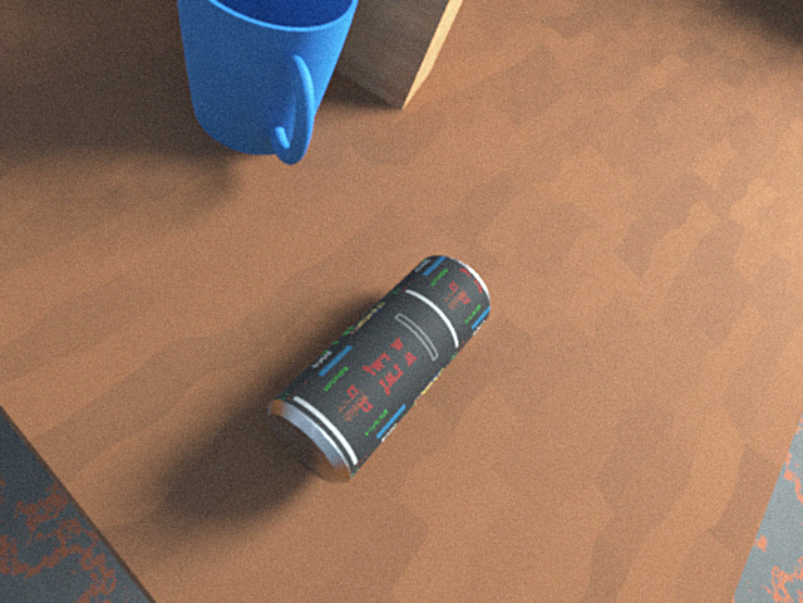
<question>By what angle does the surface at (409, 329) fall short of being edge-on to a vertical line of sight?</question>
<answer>Around 86 degrees.</answer>
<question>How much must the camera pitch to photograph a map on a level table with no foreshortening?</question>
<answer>Around 33 degrees.</answer>
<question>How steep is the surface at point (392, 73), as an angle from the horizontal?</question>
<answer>Around 90 degrees.</answer>
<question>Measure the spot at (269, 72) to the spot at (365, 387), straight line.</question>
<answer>Around 17.7 cm.</answer>
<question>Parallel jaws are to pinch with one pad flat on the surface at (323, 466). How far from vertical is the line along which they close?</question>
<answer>Around 90 degrees.</answer>
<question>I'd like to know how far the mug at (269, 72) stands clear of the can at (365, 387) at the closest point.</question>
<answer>Around 9.2 cm.</answer>
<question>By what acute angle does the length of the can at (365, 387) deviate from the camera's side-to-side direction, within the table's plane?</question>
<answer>Around 50 degrees.</answer>
